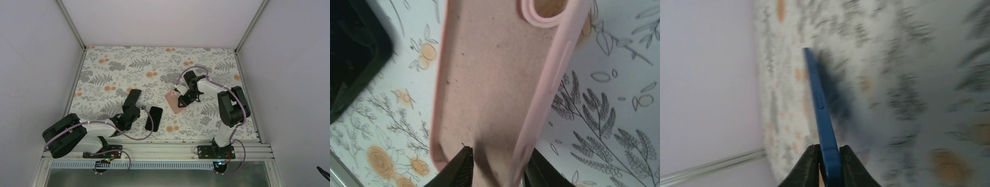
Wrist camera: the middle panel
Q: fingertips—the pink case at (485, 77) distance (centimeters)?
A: 4 centimetres
